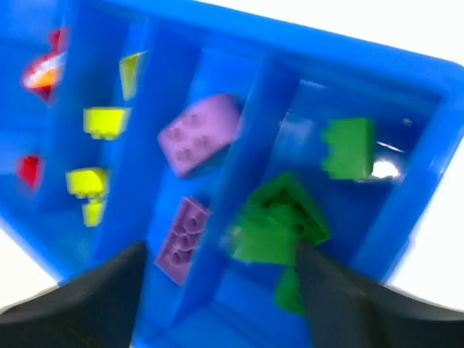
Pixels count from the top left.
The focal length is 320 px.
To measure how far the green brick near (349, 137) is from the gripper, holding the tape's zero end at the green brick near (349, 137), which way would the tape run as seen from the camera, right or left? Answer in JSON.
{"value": "left"}
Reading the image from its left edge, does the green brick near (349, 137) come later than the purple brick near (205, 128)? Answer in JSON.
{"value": "yes"}
